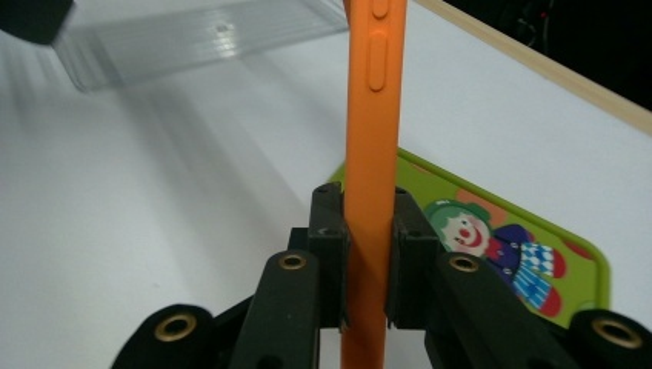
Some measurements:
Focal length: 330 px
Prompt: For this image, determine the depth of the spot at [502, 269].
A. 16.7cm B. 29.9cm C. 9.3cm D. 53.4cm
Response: A

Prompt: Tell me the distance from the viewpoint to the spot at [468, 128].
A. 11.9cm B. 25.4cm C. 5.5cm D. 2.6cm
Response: B

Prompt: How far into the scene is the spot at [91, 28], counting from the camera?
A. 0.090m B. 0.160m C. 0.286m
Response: C

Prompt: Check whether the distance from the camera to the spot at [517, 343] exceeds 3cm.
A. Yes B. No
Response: A

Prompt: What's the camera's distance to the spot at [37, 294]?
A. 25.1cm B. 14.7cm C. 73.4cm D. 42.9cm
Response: B

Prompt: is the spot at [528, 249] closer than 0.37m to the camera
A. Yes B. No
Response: A

